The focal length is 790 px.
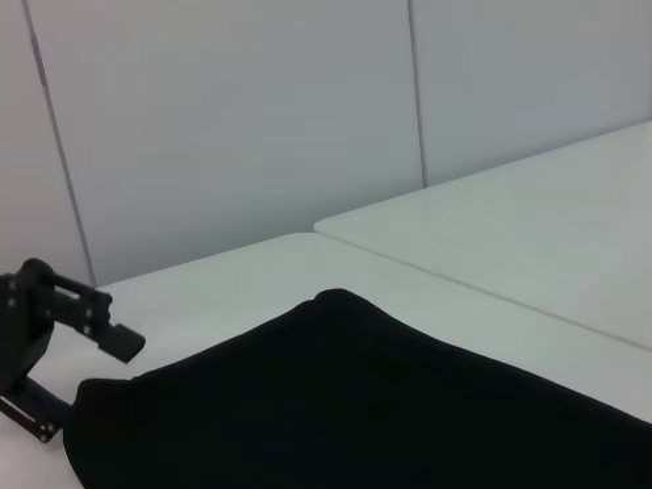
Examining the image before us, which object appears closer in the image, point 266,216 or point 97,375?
point 97,375

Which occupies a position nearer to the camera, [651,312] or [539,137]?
[651,312]

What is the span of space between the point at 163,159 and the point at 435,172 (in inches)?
13.24

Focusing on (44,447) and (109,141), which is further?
(109,141)

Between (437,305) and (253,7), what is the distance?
0.384 m

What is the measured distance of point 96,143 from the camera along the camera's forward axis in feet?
2.515

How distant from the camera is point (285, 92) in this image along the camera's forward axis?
84.4 centimetres

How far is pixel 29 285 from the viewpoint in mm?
445

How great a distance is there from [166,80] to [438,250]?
0.311m

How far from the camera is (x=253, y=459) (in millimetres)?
428

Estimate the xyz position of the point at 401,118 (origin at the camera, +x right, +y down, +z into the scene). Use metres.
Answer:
(0.087, -0.145, 0.920)

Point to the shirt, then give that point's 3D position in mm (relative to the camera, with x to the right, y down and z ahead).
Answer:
(425, 450), at (52, 109, 418)

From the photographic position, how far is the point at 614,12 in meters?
1.037

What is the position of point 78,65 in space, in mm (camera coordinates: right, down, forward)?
(-225, -164, 743)

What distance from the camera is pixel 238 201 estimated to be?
2.781 feet

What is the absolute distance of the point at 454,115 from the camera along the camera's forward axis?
955 mm

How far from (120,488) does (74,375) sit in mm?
170

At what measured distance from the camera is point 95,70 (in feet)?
2.462
